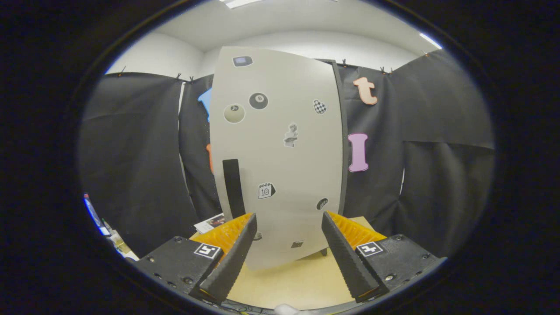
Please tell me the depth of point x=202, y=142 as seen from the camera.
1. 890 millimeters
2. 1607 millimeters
1. 890 millimeters
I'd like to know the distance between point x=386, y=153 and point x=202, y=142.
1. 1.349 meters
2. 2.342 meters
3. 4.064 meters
1. 1.349 meters
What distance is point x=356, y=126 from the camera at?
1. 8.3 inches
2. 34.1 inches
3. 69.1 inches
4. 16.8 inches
2. 34.1 inches
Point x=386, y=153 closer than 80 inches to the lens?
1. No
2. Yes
2. Yes
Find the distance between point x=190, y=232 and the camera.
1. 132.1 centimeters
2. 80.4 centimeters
2. 80.4 centimeters
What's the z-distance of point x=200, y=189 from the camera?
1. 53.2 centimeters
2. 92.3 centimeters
2. 92.3 centimeters
